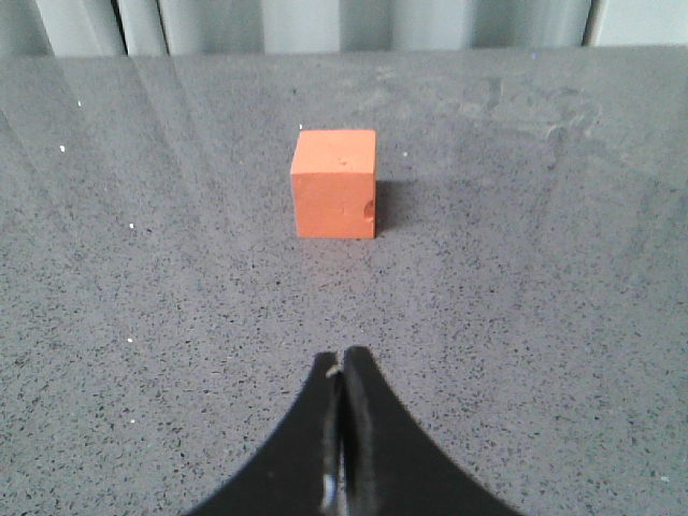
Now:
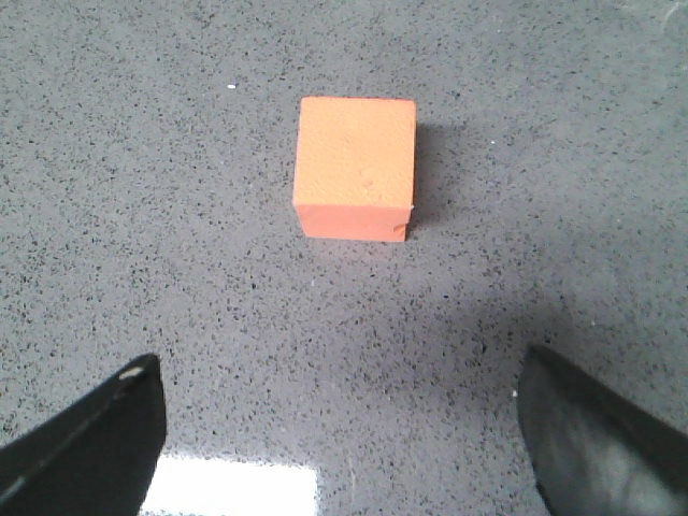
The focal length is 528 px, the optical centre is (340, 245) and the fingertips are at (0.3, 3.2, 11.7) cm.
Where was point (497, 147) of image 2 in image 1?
[440, 190]
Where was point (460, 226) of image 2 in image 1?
[417, 229]
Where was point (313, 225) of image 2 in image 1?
[304, 212]
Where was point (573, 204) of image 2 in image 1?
[500, 216]
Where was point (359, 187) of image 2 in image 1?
[337, 164]
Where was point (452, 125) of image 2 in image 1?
[407, 181]
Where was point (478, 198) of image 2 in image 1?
[429, 215]
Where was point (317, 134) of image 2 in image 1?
[310, 144]
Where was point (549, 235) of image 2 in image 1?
[484, 232]
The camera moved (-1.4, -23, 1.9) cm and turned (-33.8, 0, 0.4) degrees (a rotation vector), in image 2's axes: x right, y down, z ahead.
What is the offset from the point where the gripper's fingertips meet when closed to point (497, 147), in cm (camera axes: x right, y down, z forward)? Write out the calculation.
Same point in image 1: (440, 190)
Lens distortion: small
Corrected for the turn = (440, 190) rotated by (33.8, 0, -0.4) degrees = (468, -195)
Parallax in y = -195 − 147 = -342 px
Pixels from centre = -195 − 245 = -440 px
Depth = (focal length × move down − pixels from centre × move ahead) ÷ parallax = (528 × (-23) − (-440) × 1.9) ÷ (-342) = (-12144 − (-836)) ÷ (-342) = -11308 ÷ (-342) = 33.1 cm
Right of the camera = (x − centre x) × depth ÷ focal length = (497 − 340) × 33.1 ÷ 528 = 9.8 cm
Down from the camera = (y − centre y) × depth ÷ focal length = (147 − 245) × 33.1 ÷ 528 = -6.1 cm
Offset = (right, down, depth) − fingertips = (9.8, -6.1, 33.1) − (0.3, 3.2, 11.7) = (9.5, -9.3, 21.4) cm
Is that point where the fingertips would close? no
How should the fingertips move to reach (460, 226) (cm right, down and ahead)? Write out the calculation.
Same point in image 1: (417, 229)
Lens distortion: small
Corrected for the turn = (417, 229) rotated by (33.8, 0, -0.4) degrees = (433, -133)
Parallax in y = -133 − 226 = -359 px
Pixels from centre = -133 − 245 = -378 px
Depth = (focal length × move down − pixels from centre × move ahead) ÷ parallax = (528 × (-23) − (-378) × 1.9) ÷ (-359) = (-12144 − (-718.2)) ÷ (-359) = -11425.8 ÷ (-359) = 31.8 cm
Right of the camera = (x − centre x) × depth ÷ focal length = (460 − 340) × 31.8 ÷ 528 = 7.2 cm
Down from the camera = (y − centre y) × depth ÷ focal length = (226 − 245) × 31.8 ÷ 528 = -1.1 cm
Offset = (right, down, depth) − fingertips = (7.2, -1.1, 31.8) − (0.3, 3.2, 11.7) = (6.9, -4.3, 20.1) cm
Is that point where the fingertips would close? no
